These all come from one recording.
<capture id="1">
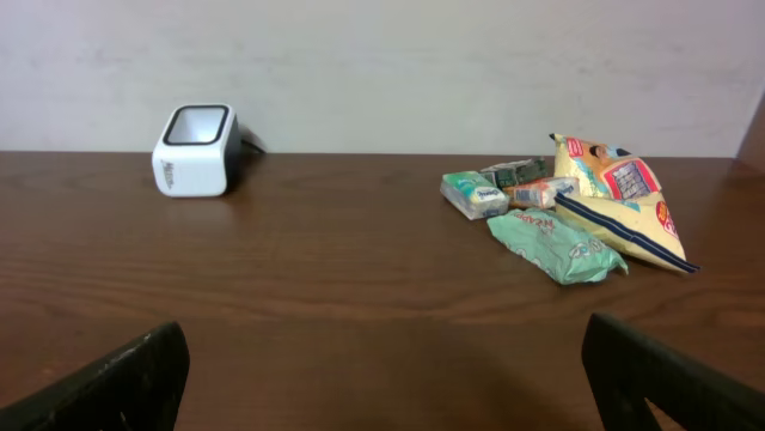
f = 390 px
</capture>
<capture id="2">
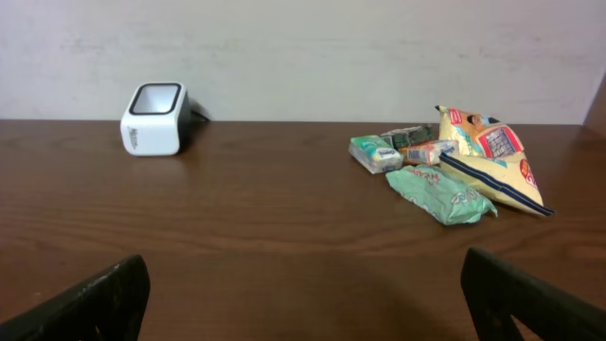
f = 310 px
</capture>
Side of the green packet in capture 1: right.
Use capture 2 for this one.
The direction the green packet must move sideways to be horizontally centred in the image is left.
